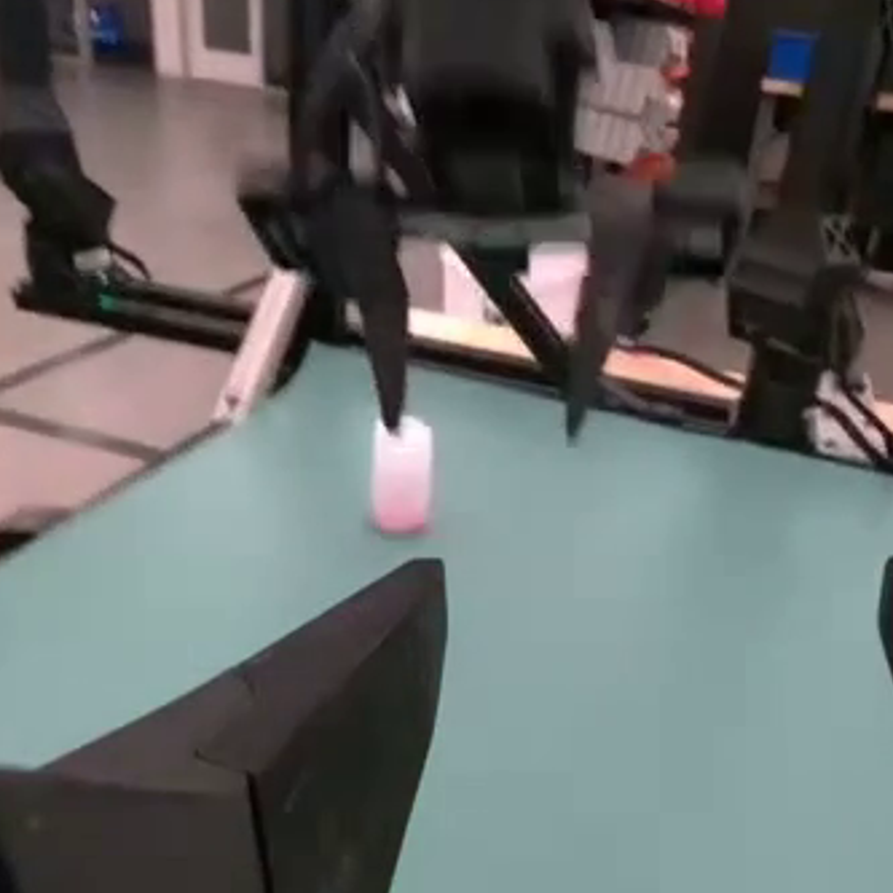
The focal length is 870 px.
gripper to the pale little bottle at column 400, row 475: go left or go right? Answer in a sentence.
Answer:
The lateral correction needed for the pale little bottle at column 400, row 475 is to the left.
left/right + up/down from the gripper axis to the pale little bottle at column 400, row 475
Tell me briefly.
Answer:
Move 4.3 inches left and 5.2 inches down.
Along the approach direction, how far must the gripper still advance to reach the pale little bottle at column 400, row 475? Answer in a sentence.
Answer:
The axial distance from the jaws to the pale little bottle at column 400, row 475 is 13.8 inches.
